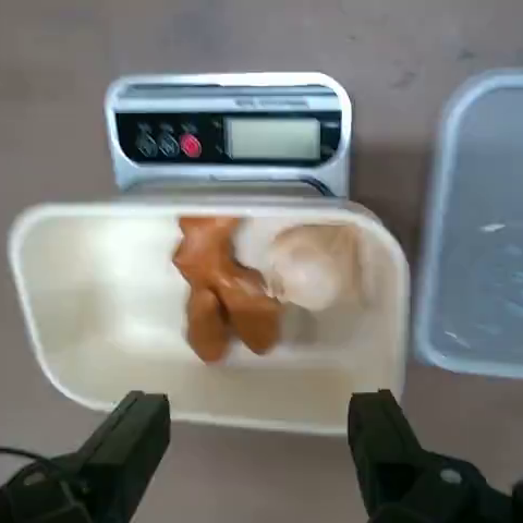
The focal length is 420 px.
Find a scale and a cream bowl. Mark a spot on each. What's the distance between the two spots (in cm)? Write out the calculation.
Scale: at (232, 124), depth: about 24.6 cm
Cream bowl: at (111, 369), depth: about 25.8 cm
Offset in the image plane: about 16.5 cm
Depth offset = 25.8 - 24.6 = 1.2 cm
Total distance = sqrt(offset in the image plane^2 + depth offset^2) = sqrt(16.5^2 + 1.2^2) = 16.5 cm
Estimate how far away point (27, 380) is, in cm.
37.2
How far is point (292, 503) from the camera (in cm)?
37.3
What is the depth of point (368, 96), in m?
0.243
